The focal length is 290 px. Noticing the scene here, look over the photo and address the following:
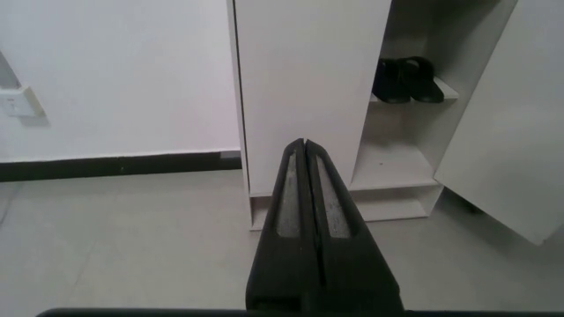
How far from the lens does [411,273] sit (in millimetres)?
671

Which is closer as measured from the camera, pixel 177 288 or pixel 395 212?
pixel 177 288

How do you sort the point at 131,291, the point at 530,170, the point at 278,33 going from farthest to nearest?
the point at 131,291 > the point at 530,170 > the point at 278,33

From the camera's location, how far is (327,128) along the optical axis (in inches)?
22.05

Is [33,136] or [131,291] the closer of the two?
[131,291]

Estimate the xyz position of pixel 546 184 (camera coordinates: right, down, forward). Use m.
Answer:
(0.472, 0.040, 0.509)

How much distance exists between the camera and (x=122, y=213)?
784mm

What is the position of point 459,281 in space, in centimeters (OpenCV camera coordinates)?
(41.1, 27.6, 66.1)

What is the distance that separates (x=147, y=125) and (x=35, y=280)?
1.442 feet

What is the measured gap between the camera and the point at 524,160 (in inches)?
20.73

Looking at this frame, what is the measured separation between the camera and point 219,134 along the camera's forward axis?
0.835 m

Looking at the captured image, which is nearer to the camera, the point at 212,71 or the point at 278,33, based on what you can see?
the point at 278,33

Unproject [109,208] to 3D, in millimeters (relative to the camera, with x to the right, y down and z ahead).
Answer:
(-477, 128, 795)

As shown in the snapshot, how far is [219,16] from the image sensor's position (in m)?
0.645

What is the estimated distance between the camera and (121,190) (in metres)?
0.839

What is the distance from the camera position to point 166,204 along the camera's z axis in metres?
0.804

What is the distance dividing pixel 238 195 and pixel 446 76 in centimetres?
60.7

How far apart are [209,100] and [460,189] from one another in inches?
25.61

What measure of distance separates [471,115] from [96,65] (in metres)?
0.841

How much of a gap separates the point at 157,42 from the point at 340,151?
0.489 m

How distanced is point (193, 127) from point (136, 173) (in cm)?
24.4

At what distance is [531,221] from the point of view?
54.9cm

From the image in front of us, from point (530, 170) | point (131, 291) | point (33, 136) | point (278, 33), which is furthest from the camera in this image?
point (33, 136)
